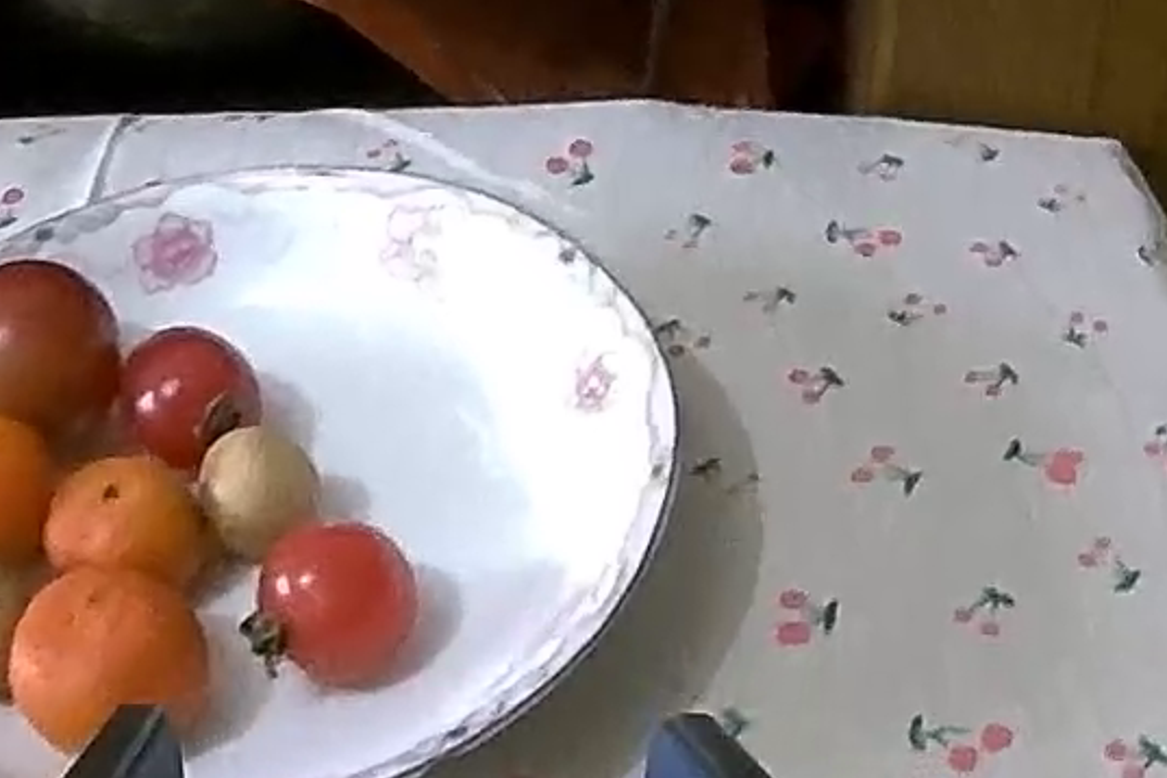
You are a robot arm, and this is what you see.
Operator: From the camera's view, does the cherry-print cloth at x=957, y=481 sit to the right or to the left of the red tomato at x=337, y=600?
Robot: right
Operator: In image coordinates, is the cherry-print cloth at x=957, y=481 located right or left of the white floral plate at x=500, y=220?
Robot: right
Operator: Considering the gripper fingers open to 4.4 cm, is the red tomato at x=337, y=600 too wide to fit between them? Return a boolean.
Robot: false
Operator: which way does the white floral plate at x=500, y=220 move in the image to get to the cherry-print cloth at x=957, y=481, up or down?
Robot: down
Operator: To land on the red tomato at x=337, y=600, should the cherry-print cloth at x=957, y=481 move up or down on screen?
Robot: down
